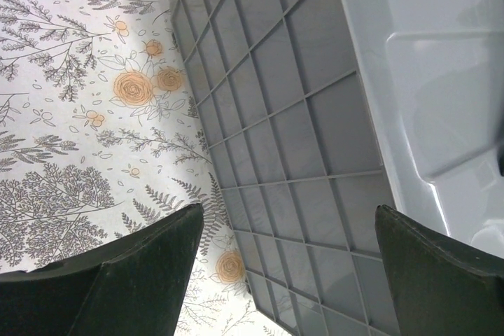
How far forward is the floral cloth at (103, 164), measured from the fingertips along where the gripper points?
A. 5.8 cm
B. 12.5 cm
B
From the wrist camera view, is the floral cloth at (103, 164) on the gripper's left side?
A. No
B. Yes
B
